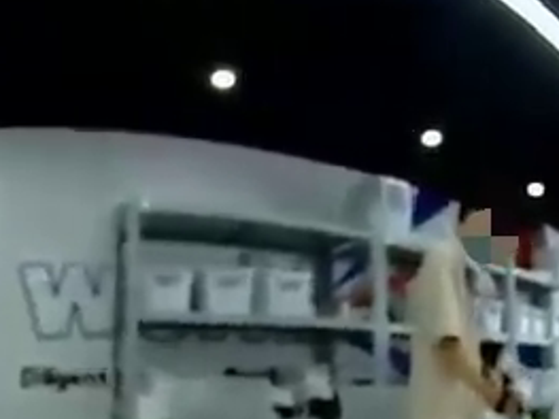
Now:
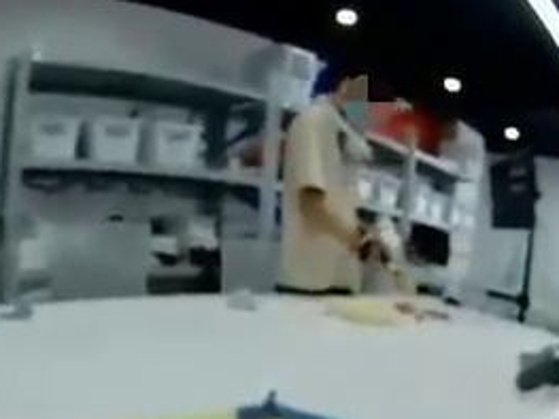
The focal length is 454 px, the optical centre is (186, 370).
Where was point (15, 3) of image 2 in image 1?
[117, 148]
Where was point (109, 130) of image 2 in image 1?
[222, 281]
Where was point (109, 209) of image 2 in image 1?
[223, 360]
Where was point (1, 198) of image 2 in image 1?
[115, 349]
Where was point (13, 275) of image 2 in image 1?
out of view
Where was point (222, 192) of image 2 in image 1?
[333, 337]
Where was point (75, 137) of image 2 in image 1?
[189, 288]
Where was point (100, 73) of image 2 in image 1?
[209, 221]
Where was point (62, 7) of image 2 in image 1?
[162, 153]
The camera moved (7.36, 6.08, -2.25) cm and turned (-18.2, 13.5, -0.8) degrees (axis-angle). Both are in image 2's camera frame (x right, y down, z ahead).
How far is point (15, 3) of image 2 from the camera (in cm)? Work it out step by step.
Same point in image 1: (117, 148)
Lens distortion: too large to triangulate
Depth ≈ 203.5 cm
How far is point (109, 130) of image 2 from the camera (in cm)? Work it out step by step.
Same point in image 1: (222, 281)
Lens distortion: too large to triangulate
Depth ≈ 212.0 cm
